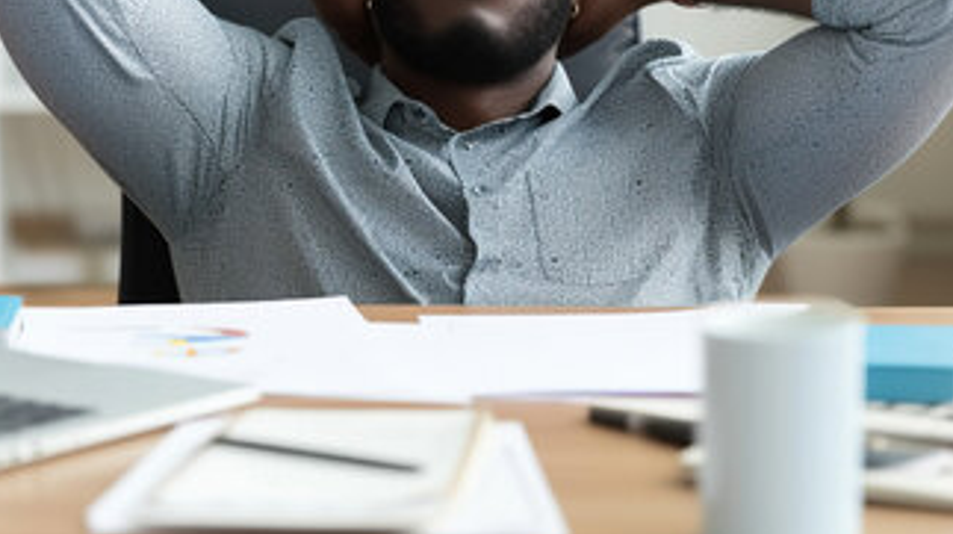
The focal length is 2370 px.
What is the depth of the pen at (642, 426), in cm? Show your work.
Edges: (587, 417), (697, 433)
Physical span across the line of sight ≈ 5.7 cm
Span in the image = √((697 − 587)² + (433 − 417)²) = 111 px
Depth = focal length × physical span ÷ span in the image = 2370 × 5.7 ÷ 111 = 121.7 cm
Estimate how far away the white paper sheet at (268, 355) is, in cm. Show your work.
Edges: (11, 344), (459, 369)
Physical span across the line of sight ≈ 26.5 cm
Span in the image = √((459 − 11)² + (369 − 344)²) = 449 px
Depth = focal length × physical span ÷ span in the image = 2370 × 26.5 ÷ 449 = 139.9 cm
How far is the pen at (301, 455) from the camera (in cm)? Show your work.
Edges: (210, 439), (420, 471)
Physical span across the line of sight ≈ 10.1 cm
Span in the image = √((420 − 210)² + (471 − 439)²) = 212 px
Depth = focal length × physical span ÷ span in the image = 2370 × 10.1 ÷ 212 = 112.9 cm
